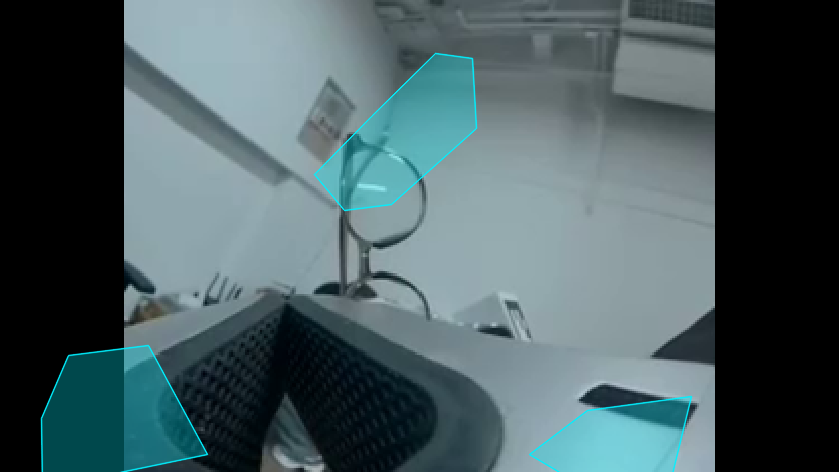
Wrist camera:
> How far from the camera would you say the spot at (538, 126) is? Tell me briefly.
Roughly 2.65 metres from the viewpoint.
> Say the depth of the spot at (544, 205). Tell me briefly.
Looks like 2.53 metres.
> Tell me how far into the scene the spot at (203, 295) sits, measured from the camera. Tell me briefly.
Depth: 2.00 metres.
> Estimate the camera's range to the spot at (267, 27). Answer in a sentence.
The spot at (267, 27) sits about 1.53 metres away.
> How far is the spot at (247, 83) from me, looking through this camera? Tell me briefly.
1.56 metres.
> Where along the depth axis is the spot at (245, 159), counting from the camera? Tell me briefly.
Looks like 1.91 metres.
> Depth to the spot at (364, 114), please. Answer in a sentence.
I'd estimate 2.70 metres.
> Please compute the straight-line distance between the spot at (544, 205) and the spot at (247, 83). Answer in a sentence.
The distance is about 2.15 metres.
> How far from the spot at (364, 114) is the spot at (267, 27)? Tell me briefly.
Around 1.24 metres.
